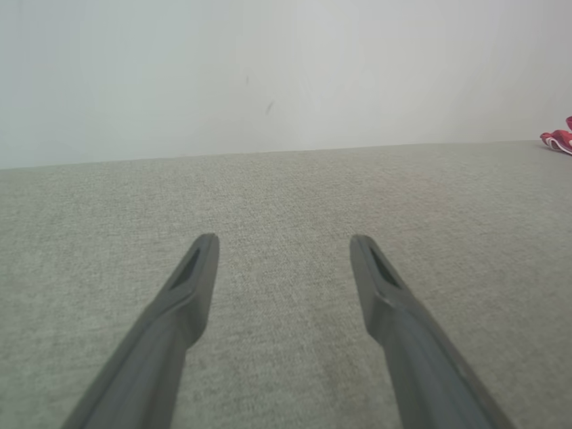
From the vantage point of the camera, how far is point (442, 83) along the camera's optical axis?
0.570 m

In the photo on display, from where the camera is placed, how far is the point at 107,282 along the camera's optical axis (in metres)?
0.127

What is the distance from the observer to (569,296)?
15.0cm

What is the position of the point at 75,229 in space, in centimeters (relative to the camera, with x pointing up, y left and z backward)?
(-0.7, 10.5, -15.8)

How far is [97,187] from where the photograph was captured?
0.674 ft

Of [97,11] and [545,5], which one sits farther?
[545,5]

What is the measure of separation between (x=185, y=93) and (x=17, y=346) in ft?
1.276

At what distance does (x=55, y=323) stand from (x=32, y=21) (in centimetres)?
38.5

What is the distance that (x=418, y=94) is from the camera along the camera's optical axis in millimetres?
563

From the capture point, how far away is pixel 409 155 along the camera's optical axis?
1.027 ft

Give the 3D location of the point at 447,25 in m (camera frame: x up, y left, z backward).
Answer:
(0.291, -0.249, -0.524)

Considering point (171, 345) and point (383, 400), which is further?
point (383, 400)

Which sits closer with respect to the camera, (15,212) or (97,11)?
(15,212)

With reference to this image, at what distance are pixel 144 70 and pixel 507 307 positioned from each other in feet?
1.410

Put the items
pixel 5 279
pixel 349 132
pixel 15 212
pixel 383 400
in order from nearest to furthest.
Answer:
pixel 383 400, pixel 5 279, pixel 15 212, pixel 349 132

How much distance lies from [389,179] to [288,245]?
0.126 metres

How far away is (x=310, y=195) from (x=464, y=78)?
521 mm

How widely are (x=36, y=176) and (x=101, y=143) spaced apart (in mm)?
214

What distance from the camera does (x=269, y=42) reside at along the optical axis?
44.0 cm

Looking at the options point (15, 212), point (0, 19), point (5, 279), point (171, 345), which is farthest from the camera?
point (0, 19)

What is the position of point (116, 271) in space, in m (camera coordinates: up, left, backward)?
(-0.024, 0.071, -0.133)

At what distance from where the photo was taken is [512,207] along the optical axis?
226 millimetres

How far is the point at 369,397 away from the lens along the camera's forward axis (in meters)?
0.098
